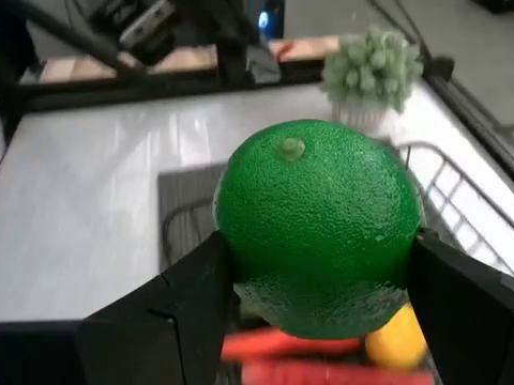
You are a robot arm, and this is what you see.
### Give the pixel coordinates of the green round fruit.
x=318, y=224

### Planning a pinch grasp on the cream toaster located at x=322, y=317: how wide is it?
not in frame

